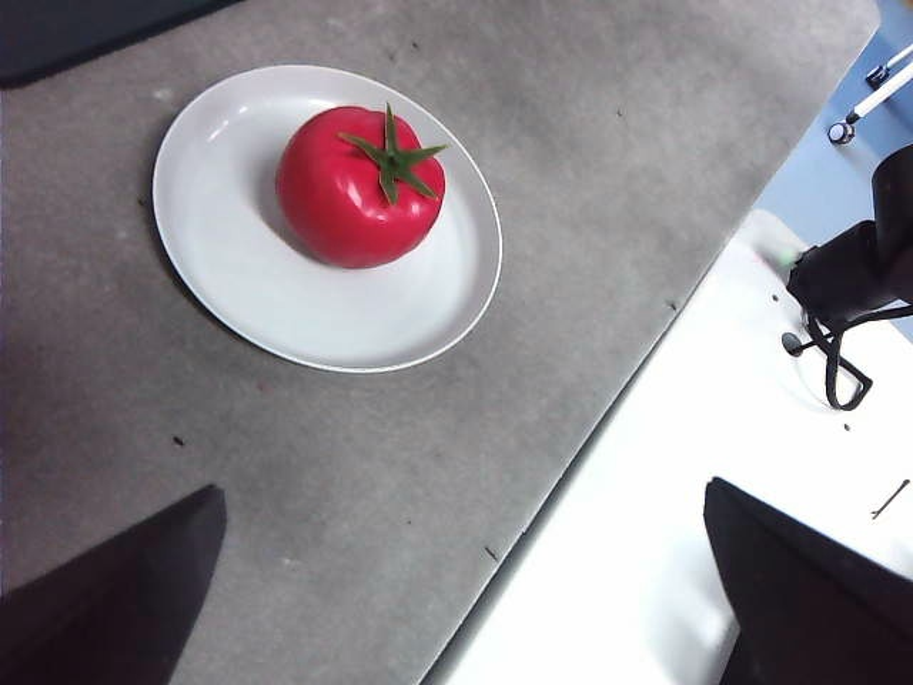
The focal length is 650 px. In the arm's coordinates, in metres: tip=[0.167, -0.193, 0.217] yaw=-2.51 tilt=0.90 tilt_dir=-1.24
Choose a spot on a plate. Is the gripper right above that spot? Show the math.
Plate: at (388, 317)
Going straight down, the gripper lands at: (314, 608)
Offset right in the image ≈ 0.022 m
Offset up in the image ≈ 0.146 m
Image right, in the arm's axes = (cos(yaw), sin(yaw)) = (cos(-2.51), sin(-2.51)) = (-0.807, -0.590)
Image up, in the arm's axes = (-sin(yaw), cos(yaw)) = (0.590, -0.807)
Move = offset right * image right + offset up * image up = 0.022 * (-0.807, -0.590) + 0.146 * (0.590, -0.807) = (0.068, -0.131) m
New position = tip + move = (0.167, -0.193) + (0.068, -0.131) = (0.235, -0.324) m
Length of the move = sqrt(0.068^2 + (-0.131)^2) = 0.148 m
Lined up (within 0.02 m)? 0.148 >= 0.02, so no
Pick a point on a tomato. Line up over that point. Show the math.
Tomato: at (360, 191)
Going straight down, the gripper lands at: (314, 608)
Offset right in the image ≈ -0.009 m, ignoring height (the point only appears right of the landing spot because of the viewpoint)
Offset up in the image ≈ 0.178 m
Image right, in the arm's axes = (cos(yaw), sin(yaw)) = (cos(-2.51), sin(-2.51)) = (-0.807, -0.590)
Image up, in the arm's axes = (-sin(yaw), cos(yaw)) = (0.590, -0.807)
Move = offset right * image right + offset up * image up = -0.009 * (-0.807, -0.590) + 0.178 * (0.590, -0.807) = (0.112, -0.138) m
New position = tip + move = (0.167, -0.193) + (0.112, -0.138) = (0.279, -0.331) m
Length of the move = sqrt(0.112^2 + (-0.138)^2) = 0.178 m
Lined up before the move (within 0.02 m)? 0.178 >= 0.02, so no
